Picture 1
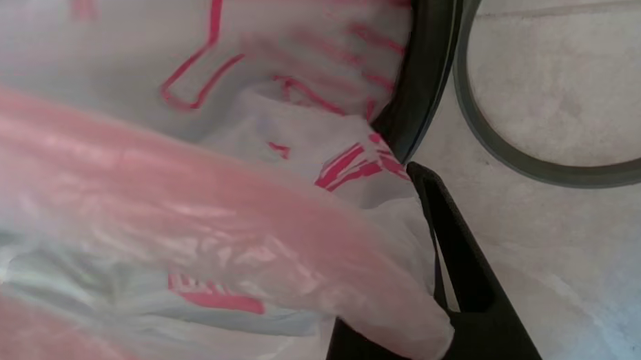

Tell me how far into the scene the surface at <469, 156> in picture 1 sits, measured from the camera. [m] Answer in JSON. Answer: {"answer_m": 0.433}
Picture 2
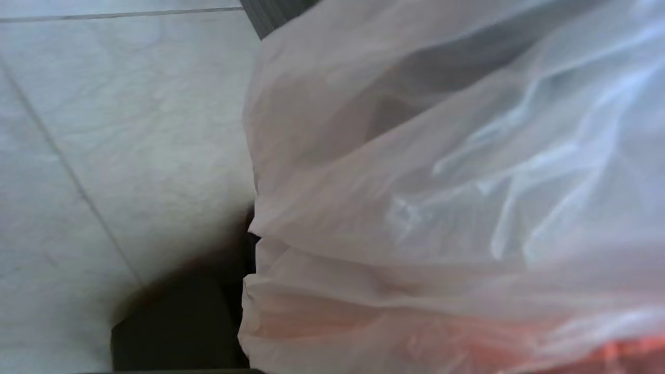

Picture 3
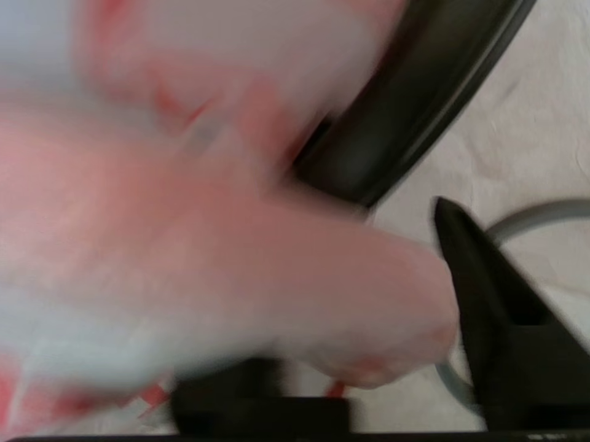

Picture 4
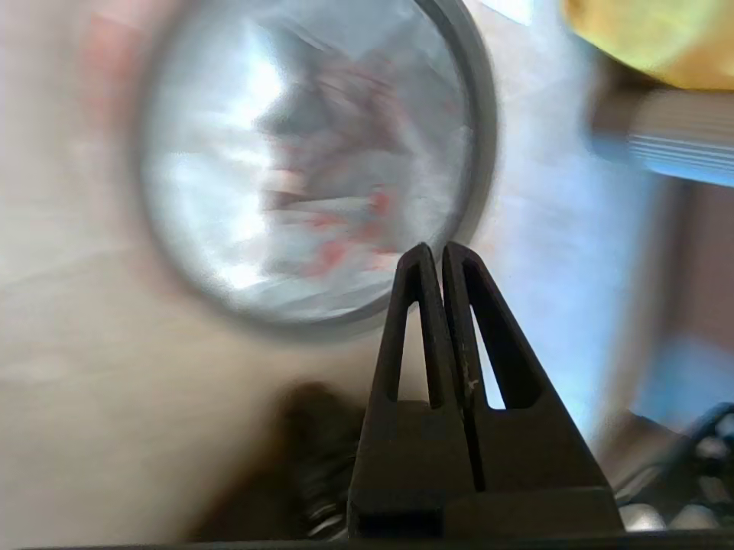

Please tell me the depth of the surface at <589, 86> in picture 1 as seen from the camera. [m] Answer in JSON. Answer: {"answer_m": 0.366}
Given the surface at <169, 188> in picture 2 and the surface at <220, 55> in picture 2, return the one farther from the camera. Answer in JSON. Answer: {"answer": "surface at <169, 188> in picture 2"}
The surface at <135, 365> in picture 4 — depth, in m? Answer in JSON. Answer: {"answer_m": 0.570}
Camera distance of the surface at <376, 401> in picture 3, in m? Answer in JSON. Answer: {"answer_m": 0.428}
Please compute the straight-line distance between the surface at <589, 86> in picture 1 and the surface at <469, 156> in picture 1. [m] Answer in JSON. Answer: {"answer_m": 0.124}
